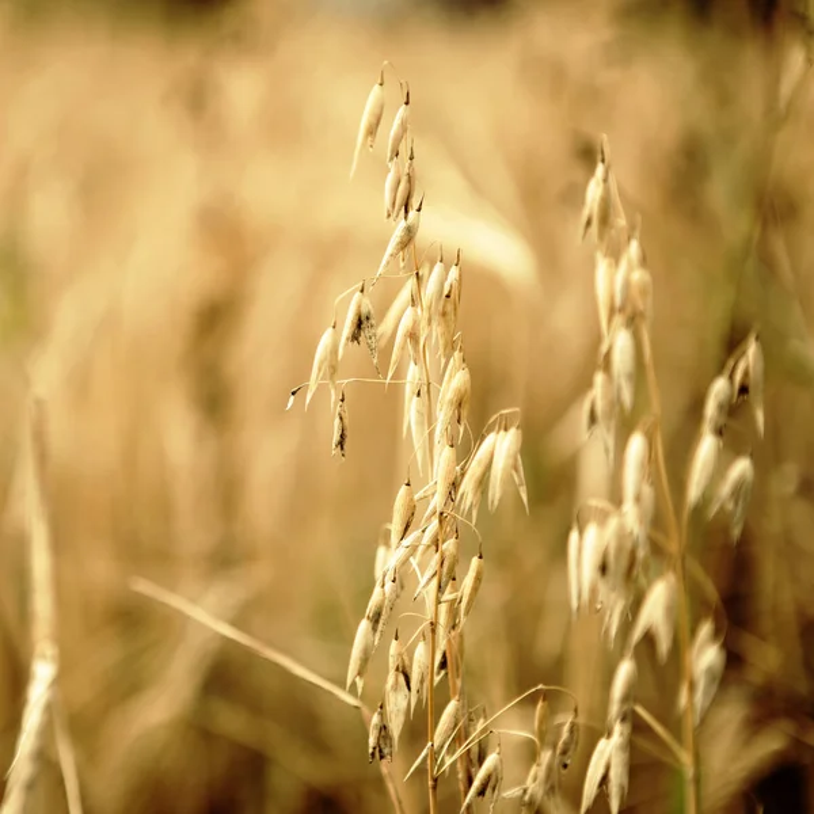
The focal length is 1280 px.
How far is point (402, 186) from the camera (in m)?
0.246
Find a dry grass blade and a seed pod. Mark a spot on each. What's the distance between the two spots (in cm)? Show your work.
Dry grass blade: pixel (239, 639), depth ~ 26.1 cm
Seed pod: pixel (369, 121), depth ~ 26.4 cm
Offset in the image plane ~ 11.0 cm
Depth offset = 26.4 - 26.1 = 0.3 cm
Total distance = sqrt(offset in the image plane**2 + depth offset**2) = sqrt(11.0**2 + 0.3**2) = 11.0 cm
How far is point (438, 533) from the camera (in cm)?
23.8
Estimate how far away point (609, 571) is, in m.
0.252
